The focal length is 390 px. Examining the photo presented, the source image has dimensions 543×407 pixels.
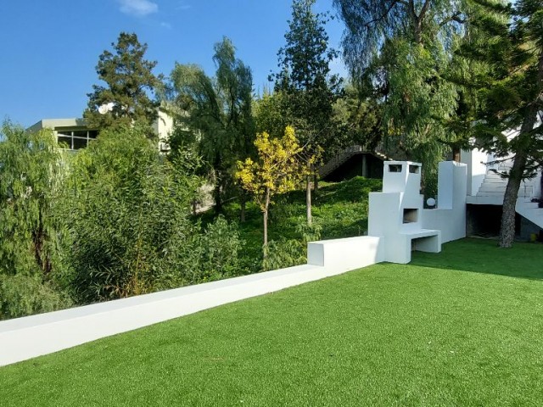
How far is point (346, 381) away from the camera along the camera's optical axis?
2385 mm

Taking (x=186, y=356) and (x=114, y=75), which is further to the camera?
(x=114, y=75)

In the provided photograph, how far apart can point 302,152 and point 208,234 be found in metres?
6.90

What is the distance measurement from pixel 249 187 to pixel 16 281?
664 centimetres

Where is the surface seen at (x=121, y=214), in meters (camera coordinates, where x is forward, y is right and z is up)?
(4.71, -1.81, -0.14)

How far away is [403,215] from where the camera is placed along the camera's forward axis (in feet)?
23.7

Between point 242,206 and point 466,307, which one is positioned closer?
point 466,307

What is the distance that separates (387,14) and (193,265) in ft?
34.7

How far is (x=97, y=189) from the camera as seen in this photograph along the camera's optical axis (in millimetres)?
5387

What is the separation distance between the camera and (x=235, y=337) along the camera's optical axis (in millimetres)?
3225

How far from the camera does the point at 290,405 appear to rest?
215 cm

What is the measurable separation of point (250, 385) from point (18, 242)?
6.87 meters

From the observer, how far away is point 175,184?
5406 millimetres

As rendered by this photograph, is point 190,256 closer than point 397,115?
Yes

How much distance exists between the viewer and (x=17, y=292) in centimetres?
623

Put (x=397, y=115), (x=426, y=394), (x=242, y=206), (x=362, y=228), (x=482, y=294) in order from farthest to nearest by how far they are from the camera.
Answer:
(x=242, y=206) > (x=397, y=115) > (x=362, y=228) > (x=482, y=294) > (x=426, y=394)

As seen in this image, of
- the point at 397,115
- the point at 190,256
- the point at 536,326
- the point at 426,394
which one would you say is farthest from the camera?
the point at 397,115

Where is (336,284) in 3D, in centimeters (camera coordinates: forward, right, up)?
(506, 84, -105)

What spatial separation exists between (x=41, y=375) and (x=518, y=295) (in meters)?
4.72

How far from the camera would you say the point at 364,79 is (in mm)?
12625

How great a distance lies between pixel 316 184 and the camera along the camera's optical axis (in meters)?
17.9

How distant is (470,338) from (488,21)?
781cm

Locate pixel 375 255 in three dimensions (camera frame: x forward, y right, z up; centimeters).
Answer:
(657, 175, -88)
